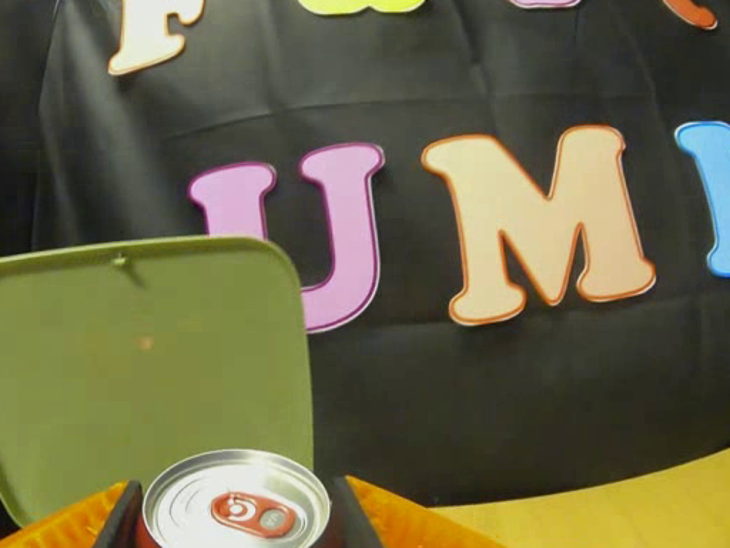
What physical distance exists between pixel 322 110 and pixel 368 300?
0.333m

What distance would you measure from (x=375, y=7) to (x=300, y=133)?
1.016ft

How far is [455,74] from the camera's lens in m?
0.645

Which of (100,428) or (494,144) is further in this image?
(494,144)

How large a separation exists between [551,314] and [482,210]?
0.647 ft

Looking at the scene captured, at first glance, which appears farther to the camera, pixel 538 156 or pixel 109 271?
pixel 538 156

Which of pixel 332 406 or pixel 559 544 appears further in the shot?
pixel 332 406

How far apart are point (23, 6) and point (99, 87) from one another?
310mm

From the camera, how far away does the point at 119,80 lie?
68.1 centimetres

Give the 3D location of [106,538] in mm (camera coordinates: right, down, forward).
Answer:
(-61, 80, 84)

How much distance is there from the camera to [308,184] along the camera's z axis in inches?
25.73

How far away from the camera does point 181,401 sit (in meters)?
0.215

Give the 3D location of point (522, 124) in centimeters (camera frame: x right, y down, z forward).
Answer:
(25.3, -25.1, 63.2)

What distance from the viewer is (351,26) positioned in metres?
0.662

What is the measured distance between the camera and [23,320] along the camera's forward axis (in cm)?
16.8

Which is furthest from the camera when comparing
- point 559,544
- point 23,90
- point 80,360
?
point 23,90

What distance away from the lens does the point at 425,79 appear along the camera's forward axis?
0.649 metres

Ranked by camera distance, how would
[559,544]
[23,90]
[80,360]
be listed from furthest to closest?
[23,90], [559,544], [80,360]

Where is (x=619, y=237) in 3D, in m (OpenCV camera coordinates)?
(0.395, -0.061, 0.610)

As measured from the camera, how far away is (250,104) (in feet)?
2.177

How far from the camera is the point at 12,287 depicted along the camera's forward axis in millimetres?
164

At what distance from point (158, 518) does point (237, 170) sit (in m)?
0.635
